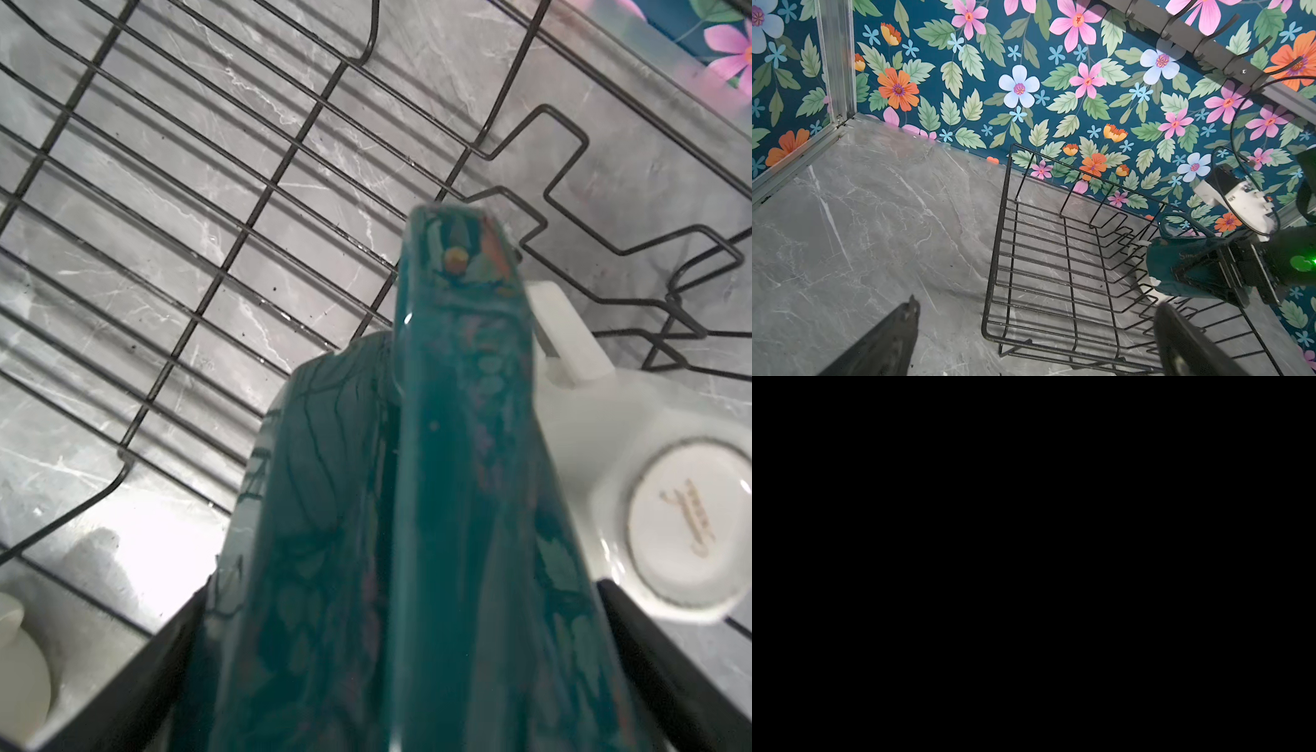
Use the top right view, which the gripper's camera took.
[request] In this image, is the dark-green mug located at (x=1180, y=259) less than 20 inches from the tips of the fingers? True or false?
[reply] true
